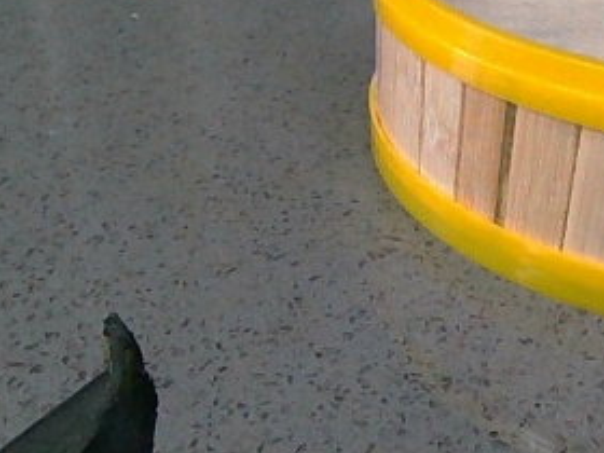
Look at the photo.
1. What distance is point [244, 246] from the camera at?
9.9 in.
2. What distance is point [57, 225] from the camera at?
10.4 in.
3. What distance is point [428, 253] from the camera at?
9.6 in.
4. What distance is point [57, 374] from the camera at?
8.2 in.
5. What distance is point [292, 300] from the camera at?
9.0 in.
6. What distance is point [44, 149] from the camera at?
12.0 in.
